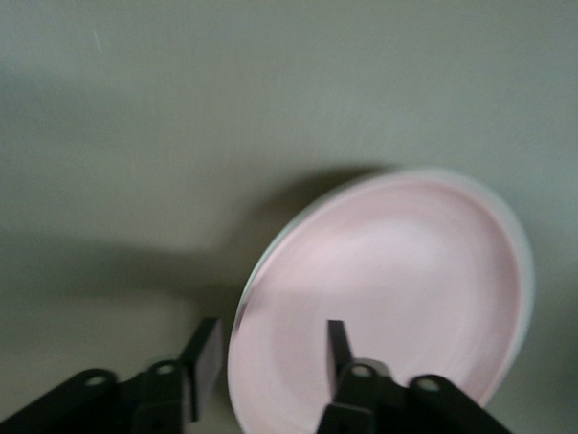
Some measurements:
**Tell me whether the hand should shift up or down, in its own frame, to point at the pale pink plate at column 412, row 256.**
up

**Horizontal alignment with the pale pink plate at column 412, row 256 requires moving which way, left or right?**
right

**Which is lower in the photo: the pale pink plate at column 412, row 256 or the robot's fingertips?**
the robot's fingertips

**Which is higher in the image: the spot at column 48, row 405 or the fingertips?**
the fingertips

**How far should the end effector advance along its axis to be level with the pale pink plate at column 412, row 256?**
5.2 centimeters

